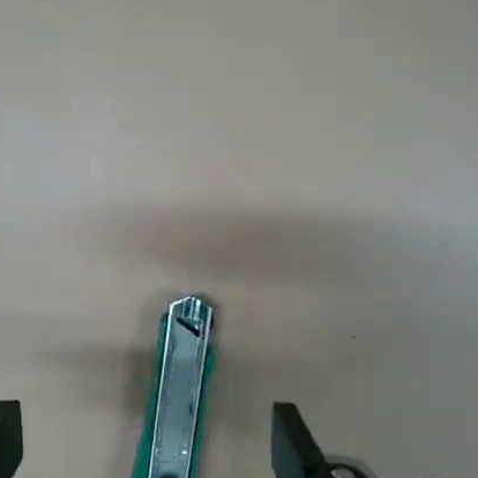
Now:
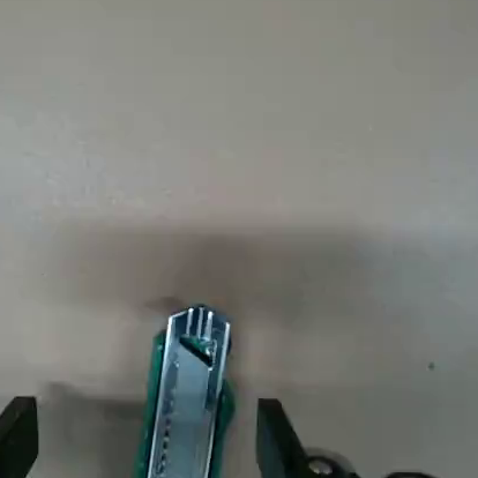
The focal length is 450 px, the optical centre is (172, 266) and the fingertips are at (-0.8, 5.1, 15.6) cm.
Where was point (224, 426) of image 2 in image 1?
[207, 377]
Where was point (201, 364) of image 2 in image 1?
[192, 335]
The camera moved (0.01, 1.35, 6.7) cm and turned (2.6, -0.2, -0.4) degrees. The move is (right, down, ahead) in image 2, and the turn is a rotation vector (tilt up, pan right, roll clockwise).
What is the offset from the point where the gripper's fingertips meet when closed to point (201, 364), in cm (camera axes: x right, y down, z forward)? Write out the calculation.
Same point in image 1: (192, 335)
Lens distortion: small
With the camera's turn undone = (192, 335) rotated by (-2.6, 0.2, 0.4) degrees = (193, 356)
Parallax in x = 193 − 201 = -8 px, too small to triangulate
Estimated depth ≈ 15.1 cm
Right of the camera = (x − centre x) × depth ÷ focal length = (201 − 172) × 15.1 ÷ 450 = 1.0 cm
Down from the camera = (y − centre y) × depth ÷ focal length = (364 − 266) × 15.1 ÷ 450 = 3.3 cm
From the fingertips = (right, down, depth) − fingertips = (1.0, 3.3, 15.1) − (-0.8, 5.1, 15.6) = (1.8, -1.8, -0.5) cm
Would the fingertips close on that exact spot? no
